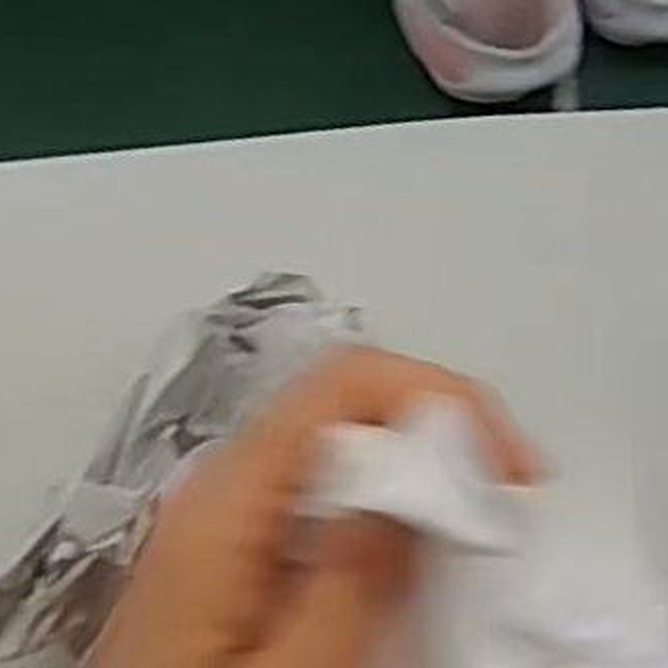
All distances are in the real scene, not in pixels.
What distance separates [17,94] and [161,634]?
1.569ft

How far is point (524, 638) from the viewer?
235 millimetres

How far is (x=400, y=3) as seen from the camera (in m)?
0.544

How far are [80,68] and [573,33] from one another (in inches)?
10.99

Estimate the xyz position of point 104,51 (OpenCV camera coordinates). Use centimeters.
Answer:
(-12.5, -15.4, 65.9)

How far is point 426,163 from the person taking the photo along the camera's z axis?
428 mm

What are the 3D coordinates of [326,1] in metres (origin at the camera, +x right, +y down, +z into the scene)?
(-0.004, -0.184, 0.658)

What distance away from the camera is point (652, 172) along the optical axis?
408 mm

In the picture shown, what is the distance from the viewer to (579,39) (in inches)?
20.86

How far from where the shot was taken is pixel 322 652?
23.7 centimetres

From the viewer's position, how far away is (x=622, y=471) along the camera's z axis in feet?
1.310

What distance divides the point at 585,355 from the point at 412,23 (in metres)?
0.204

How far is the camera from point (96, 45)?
2.156ft

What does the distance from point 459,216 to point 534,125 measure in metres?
0.042

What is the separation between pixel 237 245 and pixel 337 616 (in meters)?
0.219

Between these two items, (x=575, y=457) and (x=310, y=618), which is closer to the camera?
(x=310, y=618)

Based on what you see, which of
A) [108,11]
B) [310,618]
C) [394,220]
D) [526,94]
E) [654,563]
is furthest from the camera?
[108,11]

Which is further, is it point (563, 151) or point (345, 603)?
point (563, 151)

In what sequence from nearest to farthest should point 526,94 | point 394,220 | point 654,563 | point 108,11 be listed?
point 654,563 < point 394,220 < point 526,94 < point 108,11

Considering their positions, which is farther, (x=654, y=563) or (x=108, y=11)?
(x=108, y=11)

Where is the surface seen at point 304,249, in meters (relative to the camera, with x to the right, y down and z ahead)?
(-0.010, -0.030, 0.433)

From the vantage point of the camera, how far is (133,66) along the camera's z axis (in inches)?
26.14

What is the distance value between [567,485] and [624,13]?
0.750 ft
